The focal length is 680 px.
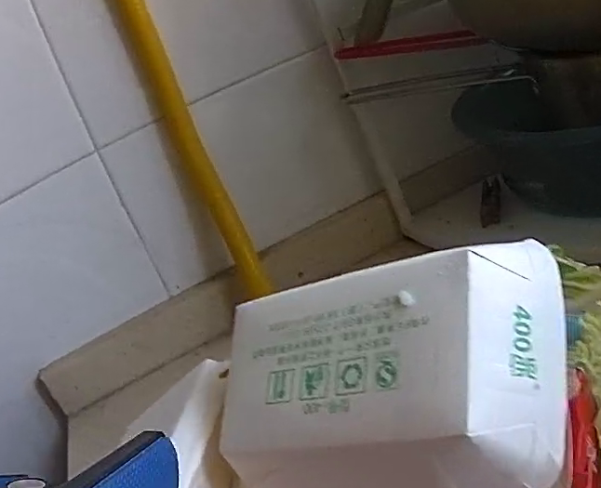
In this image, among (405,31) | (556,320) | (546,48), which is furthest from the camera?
(405,31)

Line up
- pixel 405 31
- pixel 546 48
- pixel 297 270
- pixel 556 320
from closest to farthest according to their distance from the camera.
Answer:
pixel 556 320 < pixel 546 48 < pixel 405 31 < pixel 297 270

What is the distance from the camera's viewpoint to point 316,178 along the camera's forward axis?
0.536m

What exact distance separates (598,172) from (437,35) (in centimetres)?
15.4

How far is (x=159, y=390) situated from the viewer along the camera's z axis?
1.634ft

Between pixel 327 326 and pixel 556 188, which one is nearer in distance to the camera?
pixel 327 326

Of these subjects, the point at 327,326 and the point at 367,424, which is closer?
the point at 367,424

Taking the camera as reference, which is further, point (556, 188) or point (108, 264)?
point (108, 264)

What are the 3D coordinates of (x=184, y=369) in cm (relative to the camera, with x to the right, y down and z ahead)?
(-8.7, 9.2, 51.1)

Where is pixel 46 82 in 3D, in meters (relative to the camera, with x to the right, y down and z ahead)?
(-0.181, -0.114, 0.461)

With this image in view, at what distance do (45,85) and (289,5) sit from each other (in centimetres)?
18.4

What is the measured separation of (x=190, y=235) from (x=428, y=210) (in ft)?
0.612

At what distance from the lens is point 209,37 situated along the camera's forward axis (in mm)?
484

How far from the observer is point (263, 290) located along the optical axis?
50.0cm

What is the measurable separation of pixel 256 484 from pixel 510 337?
12.2 centimetres

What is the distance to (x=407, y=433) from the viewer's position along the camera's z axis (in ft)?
0.728

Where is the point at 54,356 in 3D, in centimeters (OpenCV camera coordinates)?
(-19.4, 8.4, 51.8)

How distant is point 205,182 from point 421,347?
0.294m

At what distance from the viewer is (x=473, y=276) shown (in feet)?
0.761

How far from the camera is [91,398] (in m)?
0.517

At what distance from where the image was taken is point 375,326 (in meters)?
0.249

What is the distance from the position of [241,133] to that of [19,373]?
253 mm

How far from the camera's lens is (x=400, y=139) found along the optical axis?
0.530 m
